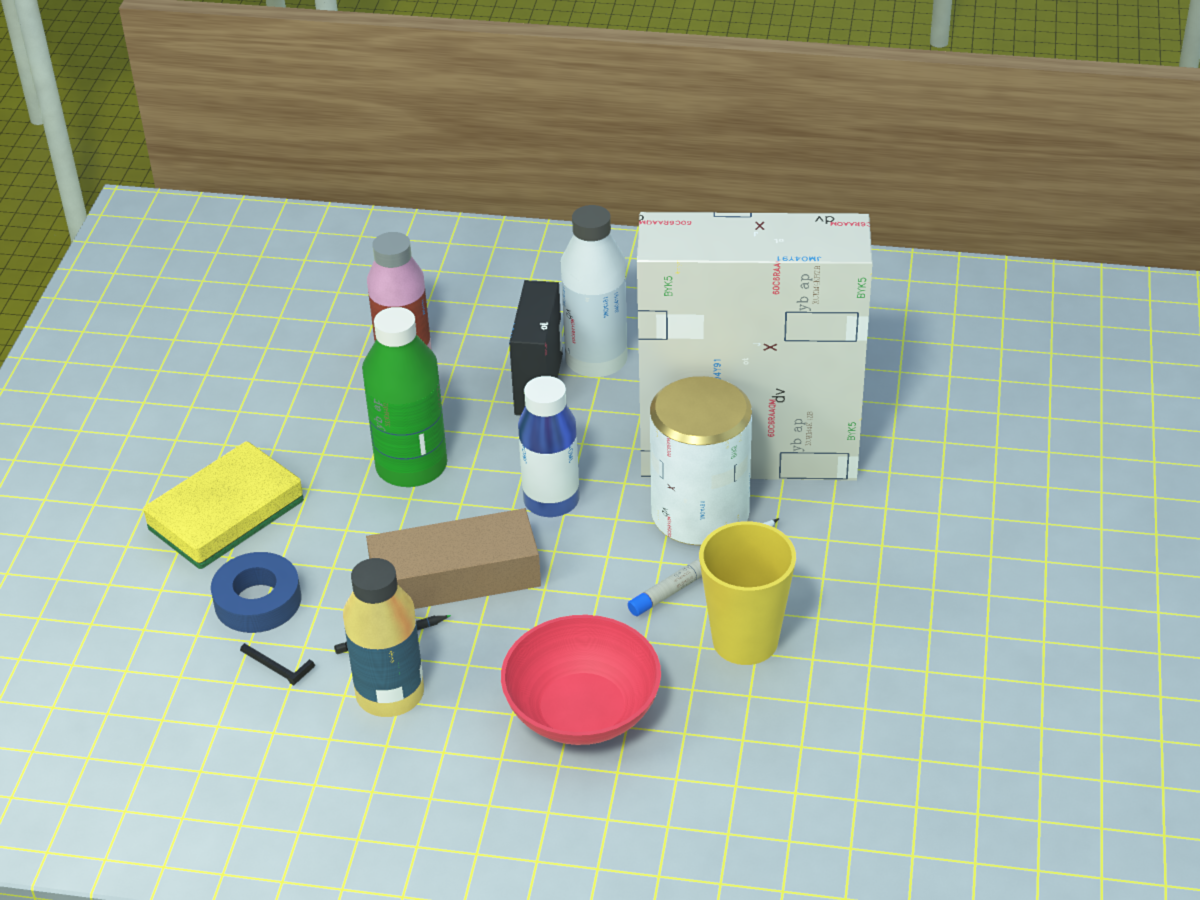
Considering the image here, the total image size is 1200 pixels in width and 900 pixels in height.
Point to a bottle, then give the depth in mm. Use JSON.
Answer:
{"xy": [404, 402], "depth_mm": 1620}

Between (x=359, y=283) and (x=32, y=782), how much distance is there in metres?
0.568

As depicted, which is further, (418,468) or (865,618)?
(418,468)

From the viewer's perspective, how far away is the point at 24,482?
1695mm

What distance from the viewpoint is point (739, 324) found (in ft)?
5.153

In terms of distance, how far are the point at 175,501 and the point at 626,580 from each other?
34.7 centimetres

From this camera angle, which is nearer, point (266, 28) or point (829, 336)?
point (829, 336)

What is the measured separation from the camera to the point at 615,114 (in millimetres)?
1997

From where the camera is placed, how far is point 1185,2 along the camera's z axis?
3.432 metres

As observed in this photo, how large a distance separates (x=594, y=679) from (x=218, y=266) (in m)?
0.588

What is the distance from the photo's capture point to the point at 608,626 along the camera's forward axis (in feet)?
4.993

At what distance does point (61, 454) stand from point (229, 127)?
0.485 meters

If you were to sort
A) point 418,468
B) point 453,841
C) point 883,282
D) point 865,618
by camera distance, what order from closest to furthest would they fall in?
point 453,841
point 865,618
point 418,468
point 883,282

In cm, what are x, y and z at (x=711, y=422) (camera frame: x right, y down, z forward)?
(8.0, -2.0, 156.0)

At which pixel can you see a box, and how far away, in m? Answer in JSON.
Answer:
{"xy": [535, 337], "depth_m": 1.687}

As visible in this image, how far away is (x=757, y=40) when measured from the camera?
1.939m

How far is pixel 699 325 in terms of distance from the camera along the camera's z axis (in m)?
1.573

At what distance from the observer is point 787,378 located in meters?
1.603

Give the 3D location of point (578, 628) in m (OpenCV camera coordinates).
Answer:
(-0.015, 0.125, 1.527)
